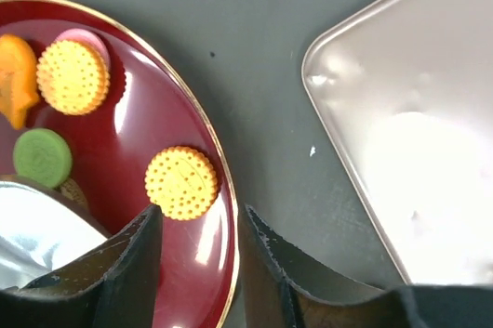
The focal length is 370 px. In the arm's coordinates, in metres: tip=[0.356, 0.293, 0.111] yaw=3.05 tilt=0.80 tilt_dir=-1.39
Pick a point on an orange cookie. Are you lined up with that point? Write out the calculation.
Orange cookie: at (180, 180)
Going straight down, the gripper lands at: (231, 184)
Offset right in the picture ~ -0.034 m
Offset up in the picture ~ -0.001 m
Picture right, in the arm's axes = (cos(yaw), sin(yaw)) = (cos(3.05), sin(3.05)) = (-0.996, 0.091)
Picture up, in the arm's axes = (-sin(yaw), cos(yaw)) = (-0.091, -0.996)
Move = offset right * picture right + offset up * picture up = -0.034 * (-0.996, 0.091) + (-0.001) * (-0.091, -0.996) = (0.034, -0.002) m
Target = tip + move = (0.356, 0.293) + (0.034, -0.002) = (0.390, 0.291) m
Distance to move = sqrt(0.034**2 + (-0.002)**2) = 0.034 m
Lined up (within 0.02 m)? 0.034 >= 0.02, so no
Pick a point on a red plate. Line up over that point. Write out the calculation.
Red plate: at (149, 113)
Going straight down, the gripper lands at: (231, 184)
Offset right in the picture ~ -0.059 m
Offset up in the picture ~ 0.042 m
Picture right, in the arm's axes = (cos(yaw), sin(yaw)) = (cos(3.05), sin(3.05)) = (-0.996, 0.091)
Picture up, in the arm's axes = (-sin(yaw), cos(yaw)) = (-0.091, -0.996)
Move = offset right * picture right + offset up * picture up = -0.059 * (-0.996, 0.091) + 0.042 * (-0.091, -0.996) = (0.055, -0.047) m
Target = tip + move = (0.356, 0.293) + (0.055, -0.047) = (0.411, 0.246) m
Distance to move = sqrt(0.055**2 + (-0.047)**2) = 0.072 m
Lined up before the move (within 0.02 m)? 0.072 >= 0.02, so no
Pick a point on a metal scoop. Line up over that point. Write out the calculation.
Metal scoop: at (2, 229)
Going straight down, the gripper lands at: (231, 184)
Offset right in the picture ~ -0.134 m
Offset up in the picture ~ -0.029 m
Picture right, in the arm's axes = (cos(yaw), sin(yaw)) = (cos(3.05), sin(3.05)) = (-0.996, 0.091)
Picture up, in the arm's axes = (-sin(yaw), cos(yaw)) = (-0.091, -0.996)
Move = offset right * picture right + offset up * picture up = -0.134 * (-0.996, 0.091) + (-0.029) * (-0.091, -0.996) = (0.136, 0.017) m
Target = tip + move = (0.356, 0.293) + (0.136, 0.017) = (0.492, 0.310) m
Distance to move = sqrt(0.136**2 + 0.017**2) = 0.137 m
Lined up before the move (within 0.02 m)? 0.137 >= 0.02, so no
